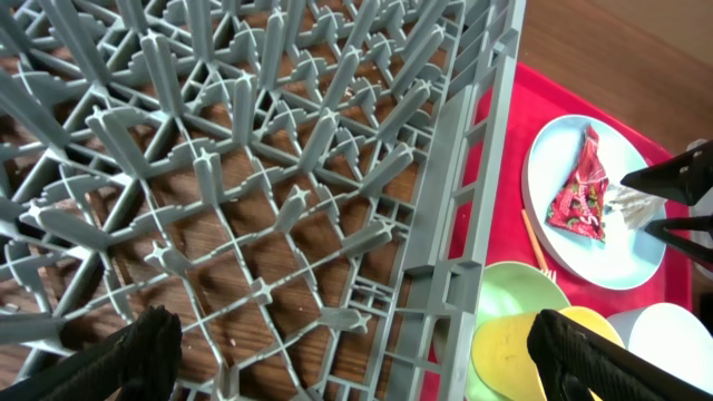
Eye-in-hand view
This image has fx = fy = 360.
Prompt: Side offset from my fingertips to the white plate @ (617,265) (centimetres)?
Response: Right by 26.5 cm.

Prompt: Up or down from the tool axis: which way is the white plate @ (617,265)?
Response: Down.

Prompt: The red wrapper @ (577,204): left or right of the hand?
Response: Right.

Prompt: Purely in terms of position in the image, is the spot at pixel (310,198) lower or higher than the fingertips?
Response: Higher.

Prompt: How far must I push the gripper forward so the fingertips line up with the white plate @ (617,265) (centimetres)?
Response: 22.8 cm.

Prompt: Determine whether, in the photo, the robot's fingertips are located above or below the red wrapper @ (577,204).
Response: Below.

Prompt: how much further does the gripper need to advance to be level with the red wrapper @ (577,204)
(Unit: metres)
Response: 0.249 m.

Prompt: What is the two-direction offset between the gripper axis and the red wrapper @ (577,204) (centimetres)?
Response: Right by 22.0 cm; down by 8.8 cm.

